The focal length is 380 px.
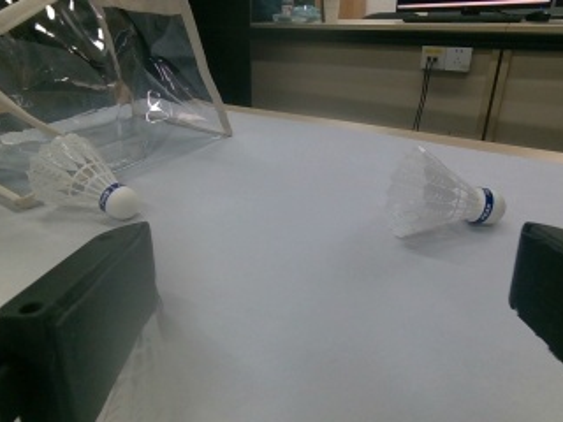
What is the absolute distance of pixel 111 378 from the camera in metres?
0.073

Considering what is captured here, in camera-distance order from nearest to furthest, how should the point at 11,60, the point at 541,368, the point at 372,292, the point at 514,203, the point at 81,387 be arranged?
the point at 81,387 → the point at 541,368 → the point at 372,292 → the point at 11,60 → the point at 514,203

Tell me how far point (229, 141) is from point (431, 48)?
3.894 feet

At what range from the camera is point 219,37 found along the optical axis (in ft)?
4.543

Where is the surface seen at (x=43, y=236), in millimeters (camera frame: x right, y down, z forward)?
(-175, 19, 287)

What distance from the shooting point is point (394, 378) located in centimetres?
16.5

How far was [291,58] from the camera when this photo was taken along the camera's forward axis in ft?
5.609

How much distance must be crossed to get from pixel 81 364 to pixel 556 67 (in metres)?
1.520

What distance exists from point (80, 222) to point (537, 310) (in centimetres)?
31.0

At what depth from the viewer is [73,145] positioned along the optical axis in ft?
1.017

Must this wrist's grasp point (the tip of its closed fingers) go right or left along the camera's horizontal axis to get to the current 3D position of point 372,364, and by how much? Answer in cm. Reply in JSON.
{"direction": "right", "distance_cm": 2.8}

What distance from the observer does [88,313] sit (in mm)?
65

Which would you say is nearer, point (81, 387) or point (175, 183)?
point (81, 387)

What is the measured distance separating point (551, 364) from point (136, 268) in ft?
0.602

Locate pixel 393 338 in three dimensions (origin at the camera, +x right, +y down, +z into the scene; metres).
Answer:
(0.055, 0.063, 0.185)

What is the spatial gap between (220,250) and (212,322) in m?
0.067

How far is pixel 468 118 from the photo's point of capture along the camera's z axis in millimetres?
1378

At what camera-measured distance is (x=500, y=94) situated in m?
1.290

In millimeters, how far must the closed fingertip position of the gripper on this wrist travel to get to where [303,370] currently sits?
88

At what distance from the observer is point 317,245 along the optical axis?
0.856 feet

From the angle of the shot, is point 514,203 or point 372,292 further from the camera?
point 514,203

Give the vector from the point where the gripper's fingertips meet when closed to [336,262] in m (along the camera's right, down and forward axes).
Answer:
(0.021, 0.024, 0.129)

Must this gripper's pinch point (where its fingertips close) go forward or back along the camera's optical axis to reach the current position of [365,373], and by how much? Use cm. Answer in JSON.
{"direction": "forward", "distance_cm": 5.7}

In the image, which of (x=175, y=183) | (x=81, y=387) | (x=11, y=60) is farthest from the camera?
(x=175, y=183)

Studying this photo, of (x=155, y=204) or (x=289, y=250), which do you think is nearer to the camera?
(x=289, y=250)

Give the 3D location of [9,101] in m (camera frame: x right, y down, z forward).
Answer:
(-0.187, -0.076, 0.269)

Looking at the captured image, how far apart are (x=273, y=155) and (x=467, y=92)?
3.978 feet
